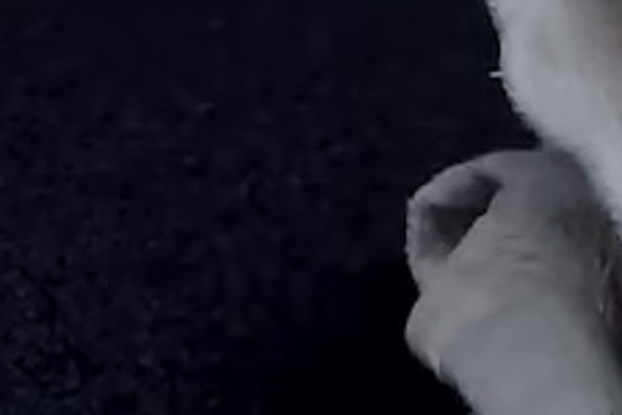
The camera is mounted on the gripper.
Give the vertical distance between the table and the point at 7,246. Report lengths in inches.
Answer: about 0.0 inches
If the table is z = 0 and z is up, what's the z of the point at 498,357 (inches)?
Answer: about 1.3 inches
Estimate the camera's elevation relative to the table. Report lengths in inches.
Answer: about 6.2 inches
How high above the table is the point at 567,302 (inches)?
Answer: about 1.4 inches
